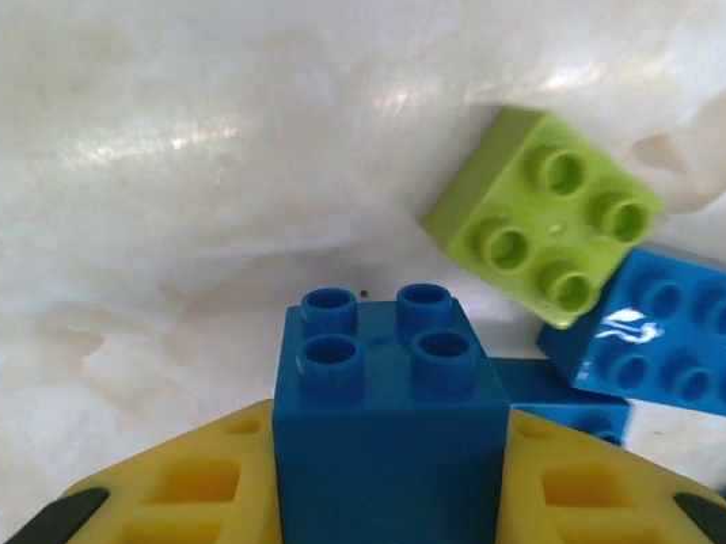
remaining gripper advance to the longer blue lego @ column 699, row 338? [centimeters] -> 2.3 centimeters.
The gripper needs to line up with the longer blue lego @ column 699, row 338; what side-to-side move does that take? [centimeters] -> Right by 6.6 centimeters.
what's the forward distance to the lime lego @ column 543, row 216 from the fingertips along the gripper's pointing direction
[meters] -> 0.021 meters.
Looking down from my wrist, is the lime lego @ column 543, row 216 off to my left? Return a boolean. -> False
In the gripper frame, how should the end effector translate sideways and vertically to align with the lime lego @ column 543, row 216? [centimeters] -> Right by 2.8 centimeters, up by 3.3 centimeters.
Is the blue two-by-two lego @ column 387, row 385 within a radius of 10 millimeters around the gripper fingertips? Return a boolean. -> False
